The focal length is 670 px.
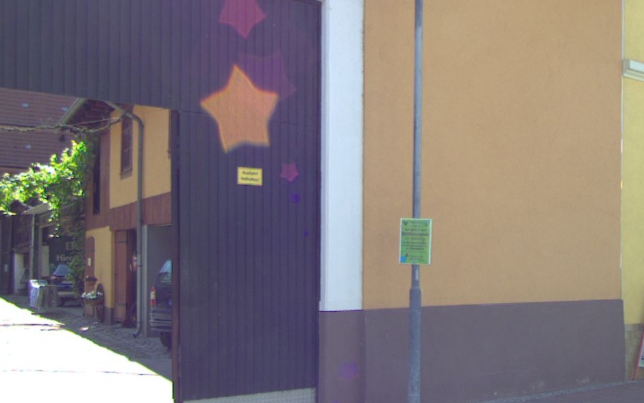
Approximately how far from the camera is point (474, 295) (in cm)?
762

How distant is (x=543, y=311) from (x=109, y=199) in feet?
39.4

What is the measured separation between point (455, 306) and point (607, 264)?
2844mm

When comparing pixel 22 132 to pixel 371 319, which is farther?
pixel 371 319

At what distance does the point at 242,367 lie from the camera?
6183 mm

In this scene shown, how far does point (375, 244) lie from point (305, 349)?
1.27 meters

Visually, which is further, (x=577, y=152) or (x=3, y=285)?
(x=3, y=285)

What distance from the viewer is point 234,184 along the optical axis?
6384mm

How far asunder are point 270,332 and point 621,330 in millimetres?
5349

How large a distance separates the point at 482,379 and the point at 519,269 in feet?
4.55

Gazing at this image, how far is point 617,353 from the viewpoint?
8.98 meters

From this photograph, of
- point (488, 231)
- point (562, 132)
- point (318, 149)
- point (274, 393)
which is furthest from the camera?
point (562, 132)

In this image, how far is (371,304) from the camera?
6806 millimetres

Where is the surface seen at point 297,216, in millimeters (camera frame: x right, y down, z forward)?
(-244, 142, 6655)

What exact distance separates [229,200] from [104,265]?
12375 mm

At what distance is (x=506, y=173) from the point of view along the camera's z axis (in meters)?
8.10

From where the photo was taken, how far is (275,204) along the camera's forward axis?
6.52m

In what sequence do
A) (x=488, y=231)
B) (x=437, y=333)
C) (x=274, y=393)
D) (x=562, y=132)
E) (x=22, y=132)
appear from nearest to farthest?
(x=22, y=132)
(x=274, y=393)
(x=437, y=333)
(x=488, y=231)
(x=562, y=132)

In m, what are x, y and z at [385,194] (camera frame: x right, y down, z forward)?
(0.65, -0.06, 7.00)

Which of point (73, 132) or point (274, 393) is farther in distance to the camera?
point (274, 393)

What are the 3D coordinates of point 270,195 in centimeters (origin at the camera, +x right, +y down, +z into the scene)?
(-49, -5, 644)

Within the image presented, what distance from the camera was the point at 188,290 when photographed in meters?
6.07

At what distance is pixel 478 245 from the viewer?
777 cm
